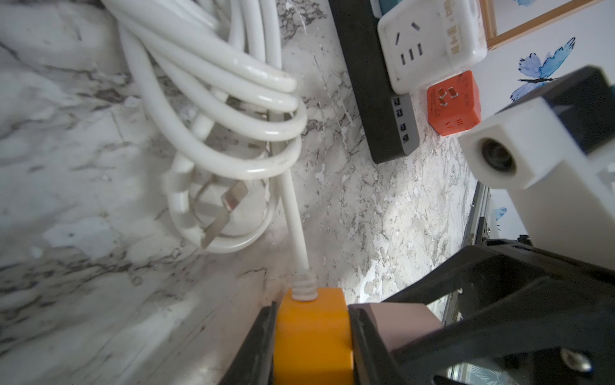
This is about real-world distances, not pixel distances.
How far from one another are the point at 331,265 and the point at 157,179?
11.8cm

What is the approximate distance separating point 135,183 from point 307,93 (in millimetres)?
115

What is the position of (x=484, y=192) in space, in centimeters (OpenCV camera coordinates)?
(48.6, -0.8, 60.4)

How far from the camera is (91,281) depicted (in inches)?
2.92

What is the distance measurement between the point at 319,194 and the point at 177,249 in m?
0.092

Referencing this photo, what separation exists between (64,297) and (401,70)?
8.89 inches

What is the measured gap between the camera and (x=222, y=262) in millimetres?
105

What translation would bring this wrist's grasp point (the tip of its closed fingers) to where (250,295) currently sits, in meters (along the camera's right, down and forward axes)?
(-0.031, -0.001, 0.018)

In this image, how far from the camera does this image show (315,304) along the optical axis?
0.285 ft

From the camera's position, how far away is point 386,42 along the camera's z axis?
0.176 metres

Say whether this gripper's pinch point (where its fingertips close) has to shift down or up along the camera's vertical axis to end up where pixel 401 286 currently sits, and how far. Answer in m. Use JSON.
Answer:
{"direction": "down", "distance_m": 0.040}

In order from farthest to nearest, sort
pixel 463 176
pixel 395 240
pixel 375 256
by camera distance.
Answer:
pixel 463 176, pixel 395 240, pixel 375 256

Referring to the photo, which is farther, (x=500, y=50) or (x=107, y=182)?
(x=500, y=50)

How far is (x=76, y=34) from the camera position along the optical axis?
0.250 feet

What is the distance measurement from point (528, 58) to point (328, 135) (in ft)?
2.216

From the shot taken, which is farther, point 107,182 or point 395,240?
point 395,240

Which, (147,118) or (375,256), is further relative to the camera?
(375,256)

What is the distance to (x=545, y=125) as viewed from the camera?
79 mm

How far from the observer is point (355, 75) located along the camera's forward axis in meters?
0.195

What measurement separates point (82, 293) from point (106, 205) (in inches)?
1.12

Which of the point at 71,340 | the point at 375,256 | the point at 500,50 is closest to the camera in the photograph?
the point at 71,340

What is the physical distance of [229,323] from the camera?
0.105 m

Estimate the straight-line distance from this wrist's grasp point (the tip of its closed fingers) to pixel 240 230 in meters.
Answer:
0.052

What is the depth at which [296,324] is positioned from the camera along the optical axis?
77 mm

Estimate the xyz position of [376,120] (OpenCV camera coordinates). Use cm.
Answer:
(6.0, -6.4, 19.7)

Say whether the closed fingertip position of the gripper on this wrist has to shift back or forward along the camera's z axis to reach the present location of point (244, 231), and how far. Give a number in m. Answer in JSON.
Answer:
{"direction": "forward", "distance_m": 0.018}

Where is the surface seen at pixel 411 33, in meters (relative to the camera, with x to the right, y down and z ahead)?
(0.076, -0.115, 0.163)
